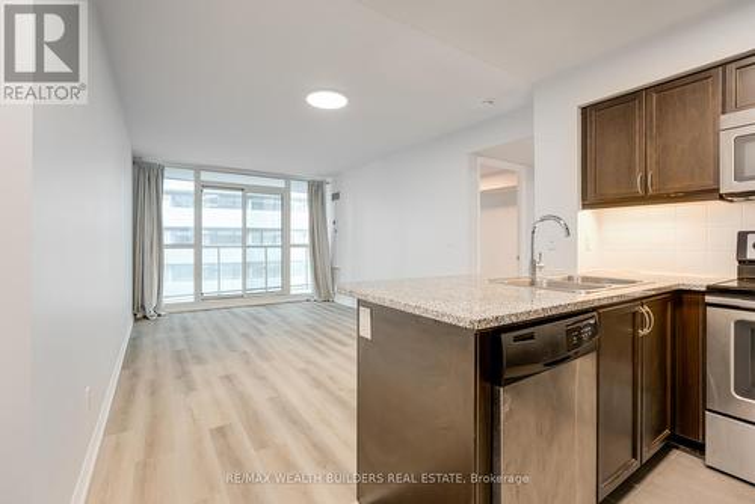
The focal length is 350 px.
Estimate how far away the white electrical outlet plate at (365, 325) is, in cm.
157.9
